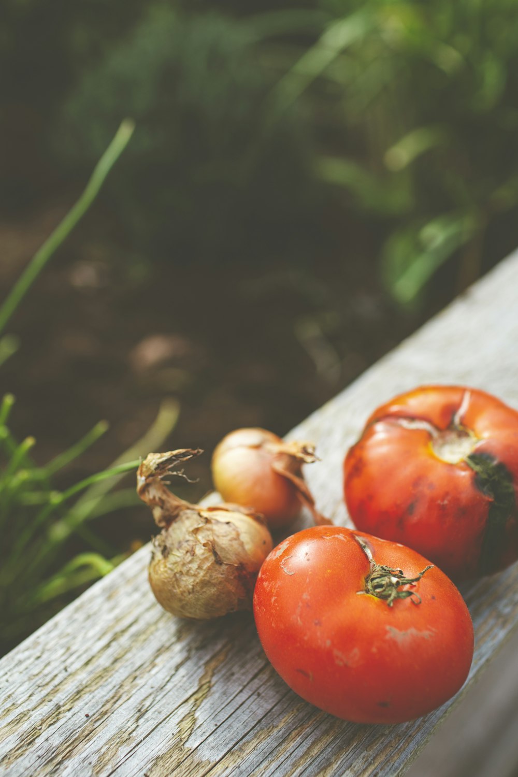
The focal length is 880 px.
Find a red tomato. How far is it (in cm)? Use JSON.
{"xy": [361, 626], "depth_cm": 29.1}
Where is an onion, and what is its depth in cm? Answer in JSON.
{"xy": [199, 546], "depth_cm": 33.1}
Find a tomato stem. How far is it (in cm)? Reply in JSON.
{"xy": [388, 579], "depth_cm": 29.8}
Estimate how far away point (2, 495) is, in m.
0.434
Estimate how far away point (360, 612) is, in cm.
29.4
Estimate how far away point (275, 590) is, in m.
0.306
